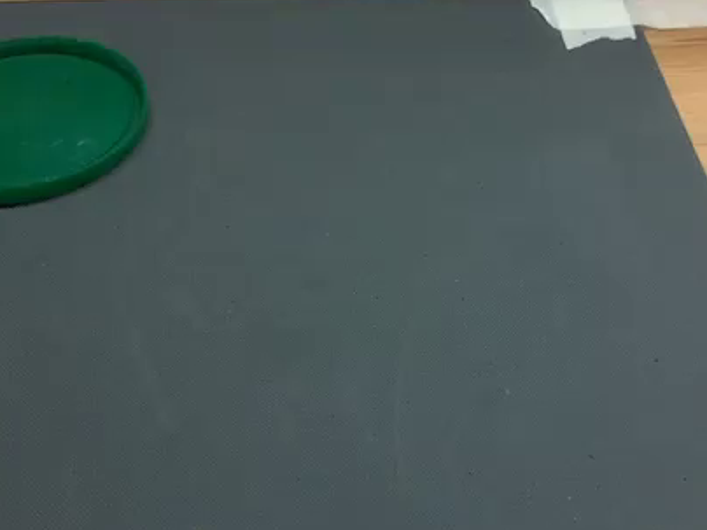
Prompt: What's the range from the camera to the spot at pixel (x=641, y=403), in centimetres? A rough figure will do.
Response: 30

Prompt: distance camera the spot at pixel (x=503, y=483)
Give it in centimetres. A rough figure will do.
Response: 28

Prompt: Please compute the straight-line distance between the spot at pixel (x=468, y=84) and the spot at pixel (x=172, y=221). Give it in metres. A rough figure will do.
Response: 0.13

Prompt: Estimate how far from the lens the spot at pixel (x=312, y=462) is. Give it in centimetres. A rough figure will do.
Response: 29

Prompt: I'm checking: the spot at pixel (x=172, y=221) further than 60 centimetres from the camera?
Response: no

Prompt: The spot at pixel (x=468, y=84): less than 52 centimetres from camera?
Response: yes

